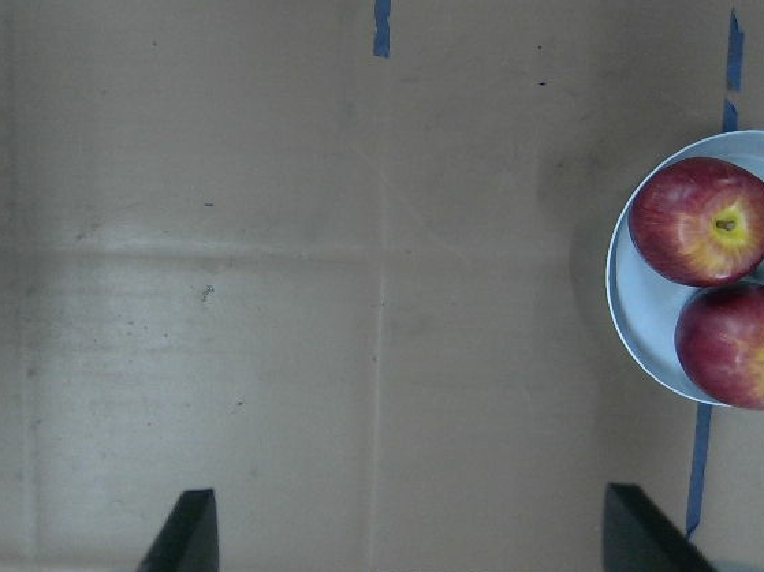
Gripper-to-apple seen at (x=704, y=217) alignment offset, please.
7.2 inches to the right, then 2.8 inches up.
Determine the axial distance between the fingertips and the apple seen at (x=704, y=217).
Around 8.1 inches.
